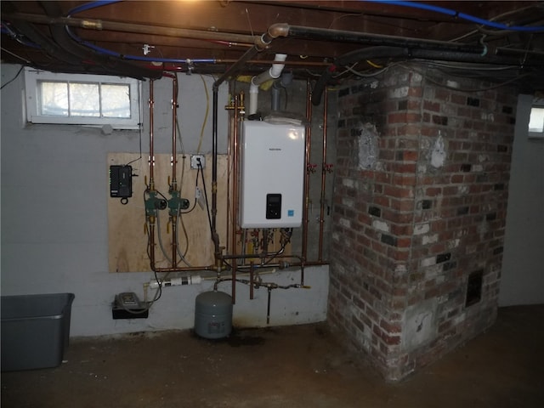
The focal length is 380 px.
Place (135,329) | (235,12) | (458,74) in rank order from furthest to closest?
(135,329), (458,74), (235,12)

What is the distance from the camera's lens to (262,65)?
2553 millimetres

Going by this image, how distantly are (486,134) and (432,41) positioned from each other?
44.4 inches

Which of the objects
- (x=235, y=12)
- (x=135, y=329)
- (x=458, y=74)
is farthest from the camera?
(x=135, y=329)

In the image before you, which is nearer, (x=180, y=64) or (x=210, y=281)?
(x=180, y=64)

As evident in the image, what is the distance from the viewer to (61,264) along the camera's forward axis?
9.26 ft

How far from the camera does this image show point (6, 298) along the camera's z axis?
2717mm

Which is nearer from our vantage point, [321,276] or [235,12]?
[235,12]

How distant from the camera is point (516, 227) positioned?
3600mm

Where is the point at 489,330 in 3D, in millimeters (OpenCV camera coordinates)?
(1808, 1051, 3180)

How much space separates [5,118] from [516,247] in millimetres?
4398

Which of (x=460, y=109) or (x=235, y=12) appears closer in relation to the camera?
(x=235, y=12)

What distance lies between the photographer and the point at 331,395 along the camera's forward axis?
2.35 m

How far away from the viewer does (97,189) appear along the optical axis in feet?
9.21

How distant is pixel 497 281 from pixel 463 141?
1.33 meters

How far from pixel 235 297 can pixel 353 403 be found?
1.23m

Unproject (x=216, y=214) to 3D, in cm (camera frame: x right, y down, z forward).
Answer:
(-44, 8, 300)

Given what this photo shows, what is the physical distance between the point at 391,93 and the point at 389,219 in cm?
80

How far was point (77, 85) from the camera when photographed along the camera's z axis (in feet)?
9.05

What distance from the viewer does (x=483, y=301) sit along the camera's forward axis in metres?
3.05

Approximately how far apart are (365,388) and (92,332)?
205cm

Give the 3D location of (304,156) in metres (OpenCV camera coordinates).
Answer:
(0.24, -0.35, 2.80)

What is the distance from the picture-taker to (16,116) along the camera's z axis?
8.65 feet
